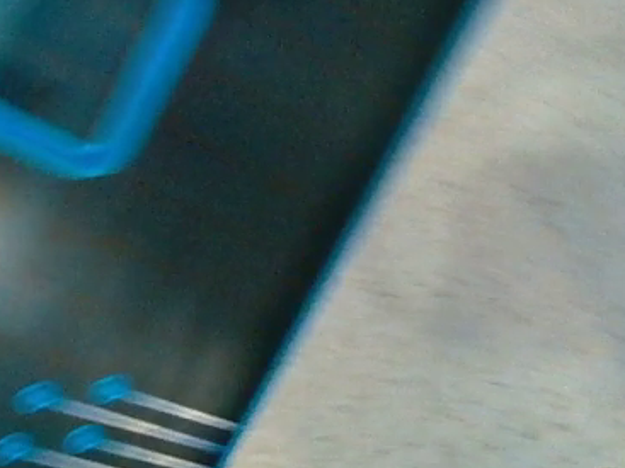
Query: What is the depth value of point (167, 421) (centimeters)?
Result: Around 41.7 centimeters.
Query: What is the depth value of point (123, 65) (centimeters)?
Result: Around 34.3 centimeters.
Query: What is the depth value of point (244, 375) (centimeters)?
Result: Around 43.2 centimeters.
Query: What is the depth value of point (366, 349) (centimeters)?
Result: Around 36.1 centimeters.
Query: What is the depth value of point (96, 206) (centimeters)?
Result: Around 35.8 centimeters.
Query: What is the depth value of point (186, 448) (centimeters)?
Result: Around 42.9 centimeters.
